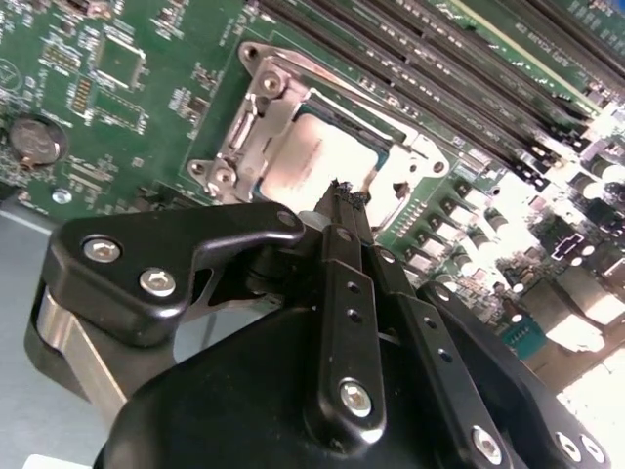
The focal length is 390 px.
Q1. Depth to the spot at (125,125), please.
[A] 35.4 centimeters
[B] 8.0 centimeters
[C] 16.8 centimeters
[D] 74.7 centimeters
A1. C

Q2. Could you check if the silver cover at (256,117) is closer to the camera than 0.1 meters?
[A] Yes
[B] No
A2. B

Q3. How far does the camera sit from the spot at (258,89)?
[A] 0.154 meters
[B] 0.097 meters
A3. A

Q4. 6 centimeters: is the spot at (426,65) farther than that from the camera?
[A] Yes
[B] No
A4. A

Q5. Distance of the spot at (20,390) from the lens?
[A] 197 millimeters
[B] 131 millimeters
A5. B

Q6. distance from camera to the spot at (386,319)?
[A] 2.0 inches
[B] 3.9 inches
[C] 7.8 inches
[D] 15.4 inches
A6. B

